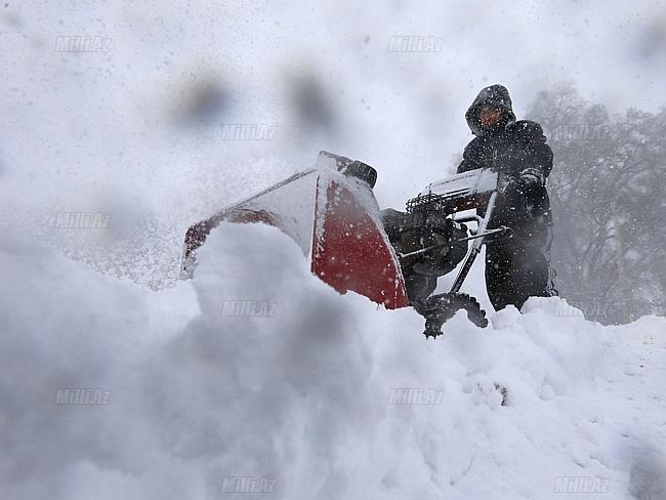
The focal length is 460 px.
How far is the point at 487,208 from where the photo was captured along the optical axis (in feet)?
12.1

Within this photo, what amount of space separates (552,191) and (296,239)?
15534mm

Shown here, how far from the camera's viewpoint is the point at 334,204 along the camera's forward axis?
2.50 metres

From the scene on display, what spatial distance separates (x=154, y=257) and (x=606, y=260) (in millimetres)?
13961

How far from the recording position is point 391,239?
3.66 m

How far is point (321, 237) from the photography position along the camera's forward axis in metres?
2.34

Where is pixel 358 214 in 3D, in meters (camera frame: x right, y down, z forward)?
(0.14, -0.20, 2.60)

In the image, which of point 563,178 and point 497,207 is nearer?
point 497,207

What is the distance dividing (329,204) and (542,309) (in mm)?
2072

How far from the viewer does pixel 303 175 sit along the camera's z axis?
277 cm

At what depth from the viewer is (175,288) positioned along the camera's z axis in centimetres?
200

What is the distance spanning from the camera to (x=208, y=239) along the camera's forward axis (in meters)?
1.66

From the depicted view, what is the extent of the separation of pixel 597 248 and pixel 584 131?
4.21 m

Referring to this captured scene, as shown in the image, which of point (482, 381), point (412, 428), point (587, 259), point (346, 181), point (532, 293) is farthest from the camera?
point (587, 259)

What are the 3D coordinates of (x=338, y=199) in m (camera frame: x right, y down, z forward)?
(0.03, -0.28, 2.54)

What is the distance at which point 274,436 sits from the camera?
1.29 m

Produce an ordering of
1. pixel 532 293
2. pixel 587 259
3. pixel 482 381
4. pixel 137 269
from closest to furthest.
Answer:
pixel 482 381, pixel 532 293, pixel 137 269, pixel 587 259

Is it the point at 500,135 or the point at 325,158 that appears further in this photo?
the point at 500,135

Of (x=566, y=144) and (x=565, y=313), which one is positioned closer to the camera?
(x=565, y=313)

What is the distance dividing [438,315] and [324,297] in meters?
1.93

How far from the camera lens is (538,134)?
4.36m

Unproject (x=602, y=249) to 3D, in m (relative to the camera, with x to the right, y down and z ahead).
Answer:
(9.00, -0.02, 15.36)

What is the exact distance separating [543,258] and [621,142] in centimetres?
1448
